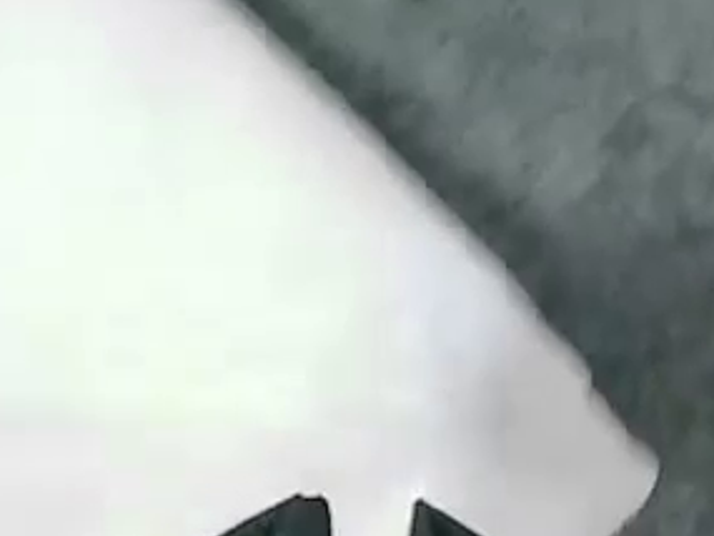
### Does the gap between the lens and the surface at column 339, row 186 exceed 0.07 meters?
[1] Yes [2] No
[1] Yes

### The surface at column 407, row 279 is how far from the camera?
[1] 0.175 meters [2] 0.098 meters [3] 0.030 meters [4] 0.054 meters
[1] 0.175 meters

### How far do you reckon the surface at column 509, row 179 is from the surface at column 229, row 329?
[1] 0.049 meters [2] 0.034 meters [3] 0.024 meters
[1] 0.049 meters

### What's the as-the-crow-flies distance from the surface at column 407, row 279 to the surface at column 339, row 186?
0.018 meters

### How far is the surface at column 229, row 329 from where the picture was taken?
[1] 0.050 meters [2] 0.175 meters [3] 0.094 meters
[2] 0.175 meters

